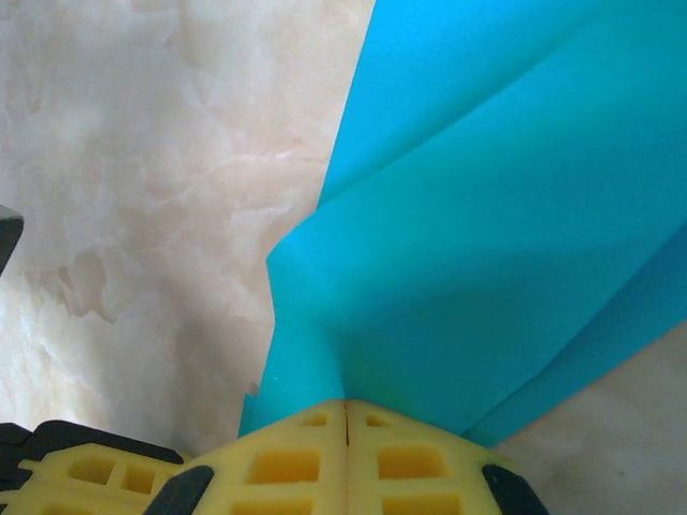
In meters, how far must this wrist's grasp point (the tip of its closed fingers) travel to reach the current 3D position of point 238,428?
0.04

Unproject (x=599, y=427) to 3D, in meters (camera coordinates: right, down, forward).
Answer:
(0.041, 0.027, 0.067)

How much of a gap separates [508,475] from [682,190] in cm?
4.6

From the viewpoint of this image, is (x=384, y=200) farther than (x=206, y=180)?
No

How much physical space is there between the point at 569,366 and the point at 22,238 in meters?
0.23

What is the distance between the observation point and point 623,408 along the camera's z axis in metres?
0.07

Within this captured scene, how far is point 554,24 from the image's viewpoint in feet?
0.21

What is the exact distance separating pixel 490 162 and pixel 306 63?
1.92 inches

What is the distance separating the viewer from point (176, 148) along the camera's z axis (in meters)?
0.12

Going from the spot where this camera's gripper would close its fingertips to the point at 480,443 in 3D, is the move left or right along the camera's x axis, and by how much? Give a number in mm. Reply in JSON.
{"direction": "right", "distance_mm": 25}

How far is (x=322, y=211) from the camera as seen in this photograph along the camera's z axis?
3.52 inches

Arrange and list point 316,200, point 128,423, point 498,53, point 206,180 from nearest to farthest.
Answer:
point 498,53
point 316,200
point 206,180
point 128,423

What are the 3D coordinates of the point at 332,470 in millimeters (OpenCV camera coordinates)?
(-2, 31, 63)

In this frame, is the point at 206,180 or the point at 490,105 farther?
the point at 206,180

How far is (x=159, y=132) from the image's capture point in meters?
0.12

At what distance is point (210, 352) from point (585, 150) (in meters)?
0.10

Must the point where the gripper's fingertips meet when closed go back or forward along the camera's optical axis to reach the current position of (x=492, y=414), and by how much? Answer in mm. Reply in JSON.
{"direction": "back", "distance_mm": 18}

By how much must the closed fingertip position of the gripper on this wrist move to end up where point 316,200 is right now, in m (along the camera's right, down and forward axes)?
(-0.007, -0.049, 0.002)

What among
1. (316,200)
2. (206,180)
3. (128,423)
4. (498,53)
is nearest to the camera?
(498,53)

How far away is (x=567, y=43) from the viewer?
0.202ft

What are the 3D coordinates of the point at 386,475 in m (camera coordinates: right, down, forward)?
(0.007, 0.037, 0.072)

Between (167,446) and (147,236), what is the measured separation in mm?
71

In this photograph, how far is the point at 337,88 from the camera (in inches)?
3.49

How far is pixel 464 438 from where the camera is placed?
0.08m

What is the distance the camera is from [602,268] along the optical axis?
0.06 meters

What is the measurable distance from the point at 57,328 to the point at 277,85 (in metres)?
0.15

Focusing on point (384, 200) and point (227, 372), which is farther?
point (227, 372)
